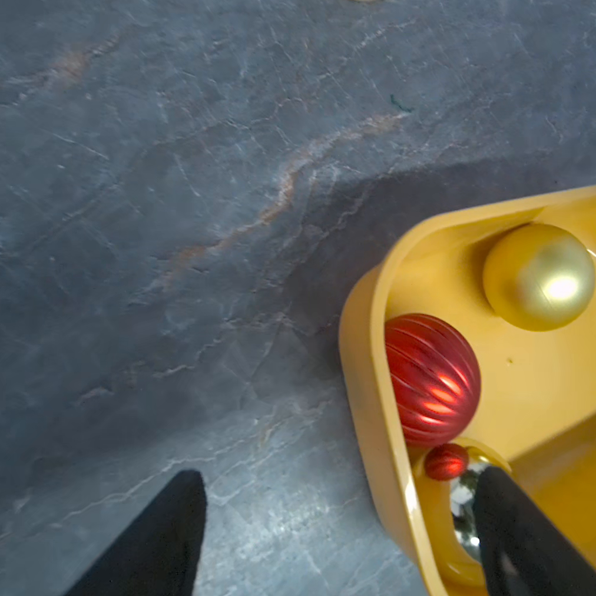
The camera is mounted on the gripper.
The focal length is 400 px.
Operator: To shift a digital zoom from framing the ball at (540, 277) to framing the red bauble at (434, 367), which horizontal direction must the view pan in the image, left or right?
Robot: left
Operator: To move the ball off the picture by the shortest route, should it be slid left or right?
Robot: right
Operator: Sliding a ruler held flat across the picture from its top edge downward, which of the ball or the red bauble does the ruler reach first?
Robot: the ball
